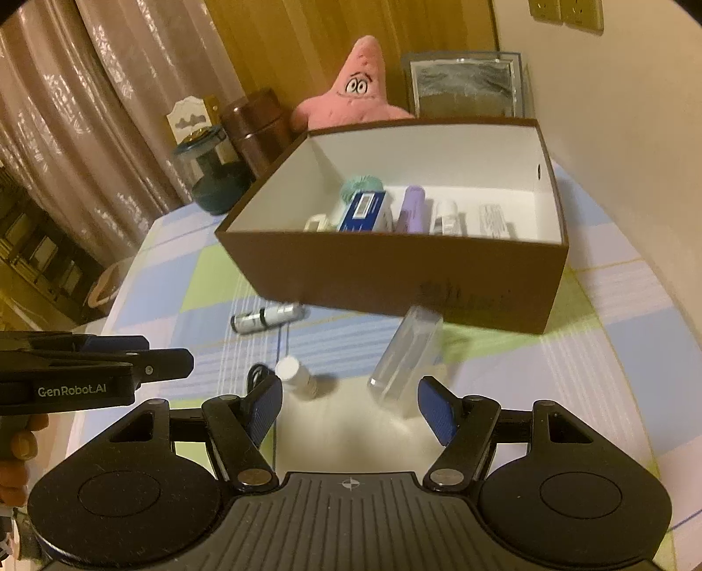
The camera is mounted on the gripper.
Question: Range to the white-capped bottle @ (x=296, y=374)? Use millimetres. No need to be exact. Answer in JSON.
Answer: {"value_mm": 281}

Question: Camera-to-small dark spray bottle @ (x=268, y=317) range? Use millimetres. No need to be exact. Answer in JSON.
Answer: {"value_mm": 372}

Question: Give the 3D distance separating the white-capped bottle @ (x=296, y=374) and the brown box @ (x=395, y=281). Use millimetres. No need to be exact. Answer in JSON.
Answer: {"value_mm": 119}

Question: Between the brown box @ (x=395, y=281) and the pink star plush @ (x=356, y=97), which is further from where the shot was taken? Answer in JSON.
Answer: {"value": "pink star plush"}

